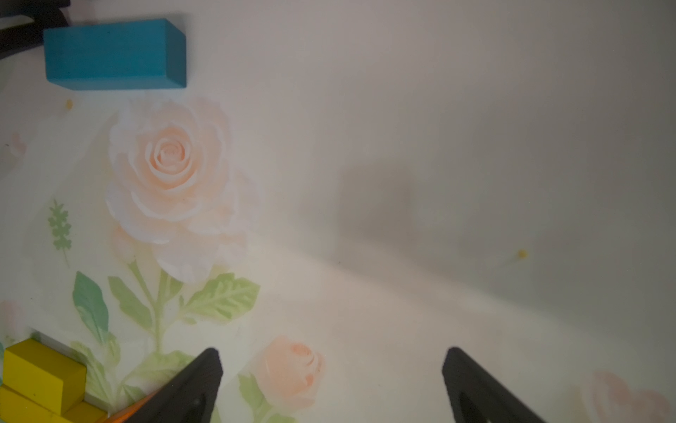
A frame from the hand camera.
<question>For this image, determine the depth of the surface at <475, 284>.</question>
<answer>From where the picture was taken, the surface at <475, 284> is about 0.126 meters away.</answer>
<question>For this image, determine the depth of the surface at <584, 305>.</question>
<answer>From where the picture was taken, the surface at <584, 305> is about 0.116 meters away.</answer>
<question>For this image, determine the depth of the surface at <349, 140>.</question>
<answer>From where the picture was taken, the surface at <349, 140> is about 0.131 meters away.</answer>
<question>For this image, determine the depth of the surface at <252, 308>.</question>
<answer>From where the picture was taken, the surface at <252, 308> is about 0.155 meters away.</answer>
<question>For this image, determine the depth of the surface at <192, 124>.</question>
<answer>From where the picture was taken, the surface at <192, 124> is about 0.149 meters away.</answer>
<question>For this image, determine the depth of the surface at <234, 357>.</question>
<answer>From where the picture was taken, the surface at <234, 357> is about 0.161 meters away.</answer>
